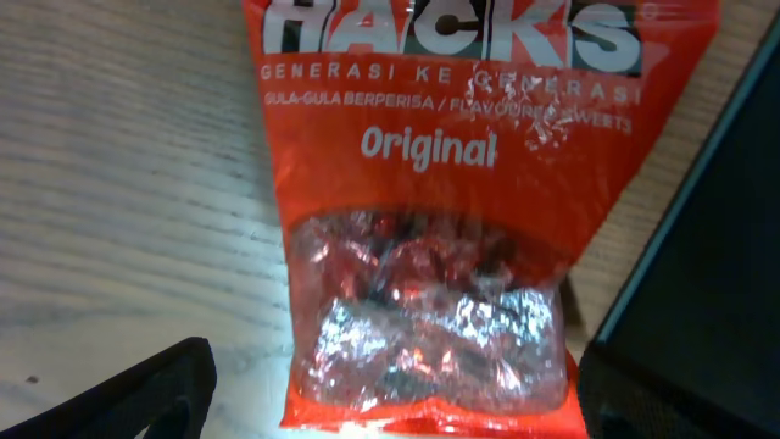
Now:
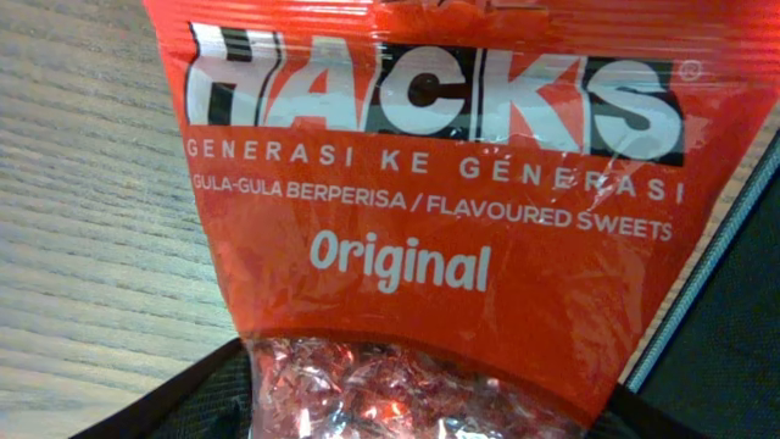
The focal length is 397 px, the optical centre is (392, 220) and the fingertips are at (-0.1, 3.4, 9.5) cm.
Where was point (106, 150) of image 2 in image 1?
[192, 83]
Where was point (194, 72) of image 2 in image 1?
[268, 14]
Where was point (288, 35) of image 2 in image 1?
out of view
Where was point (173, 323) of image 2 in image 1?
[233, 238]
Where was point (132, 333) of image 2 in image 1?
[197, 246]
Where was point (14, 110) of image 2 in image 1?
[122, 46]
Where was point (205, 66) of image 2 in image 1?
[276, 10]
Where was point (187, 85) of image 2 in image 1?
[263, 24]
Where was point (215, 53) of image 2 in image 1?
[284, 0]
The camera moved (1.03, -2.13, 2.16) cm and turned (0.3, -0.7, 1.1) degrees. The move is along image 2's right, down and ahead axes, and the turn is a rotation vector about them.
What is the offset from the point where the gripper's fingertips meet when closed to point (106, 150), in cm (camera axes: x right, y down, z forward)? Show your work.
In image 1: (192, 83)
Lens distortion: small
Without the rotation = (192, 83) rotated by (-0.3, 0.7, -1.1) degrees = (196, 90)
Shift in x = 196 - 106 = 90 px
Pixels from centre = 196 - 392 = -196 px
Depth = (focal length * move right - pixels from centre * move ahead) / shift = (397 * 1.03 - (-196) * 2.16) / 90 = (408.91 - (-423.36)) / 90 = 832.27 / 90 = 9.2 cm
Right of the camera = (x - centre x) * depth / focal length = (106 - 392) * 9.2 / 397 = -6.6 cm
Down from the camera = (y - centre y) * depth / focal length = (150 - 220) * 9.2 / 397 = -1.6 cm
Offset = (right, down, depth) - fingertips = (-6.6, -1.6, 9.2) - (-0.1, 3.4, 9.5) = (-6.5, -5.0, -0.3) cm
Between the fingers? no
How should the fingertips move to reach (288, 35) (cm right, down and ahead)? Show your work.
In image 1: out of view, so can't triangulate
Depth by eye: about 7.5 cm
Right of the camera = (x - centre x) * depth / focal length = (288 - 392) * 7.5 / 397 = -2.0 cm
Down from the camera = (y - centre y) * depth / focal length = (35 - 220) * 7.5 / 397 = -3.5 cm
Offset = (right, down, depth) - fingertips = (-2.0, -3.5, 7.5) - (-0.1, 3.4, 9.5) = (-1.9, -6.9, -2.0) cm
Between the fingers? no
